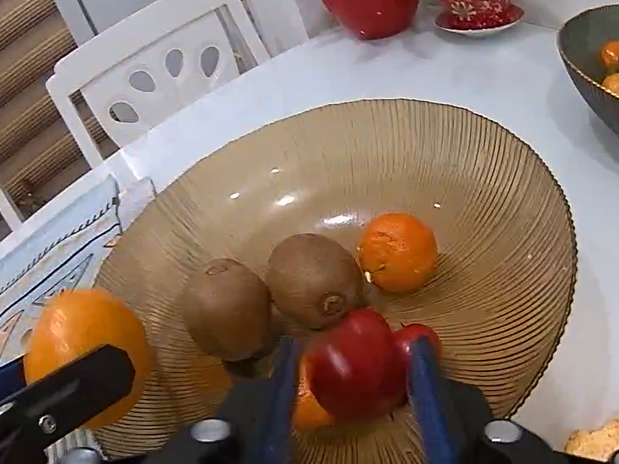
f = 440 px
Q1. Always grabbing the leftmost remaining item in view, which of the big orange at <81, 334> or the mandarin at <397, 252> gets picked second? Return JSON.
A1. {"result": "the mandarin"}

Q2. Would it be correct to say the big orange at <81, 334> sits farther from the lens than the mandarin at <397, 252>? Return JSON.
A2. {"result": "no"}

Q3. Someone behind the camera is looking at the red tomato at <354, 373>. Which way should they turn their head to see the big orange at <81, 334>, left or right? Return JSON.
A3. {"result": "left"}

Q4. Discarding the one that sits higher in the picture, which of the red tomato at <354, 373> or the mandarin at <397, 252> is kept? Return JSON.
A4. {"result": "the red tomato"}

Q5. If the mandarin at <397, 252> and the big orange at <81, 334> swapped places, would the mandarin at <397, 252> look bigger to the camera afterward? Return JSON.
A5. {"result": "yes"}

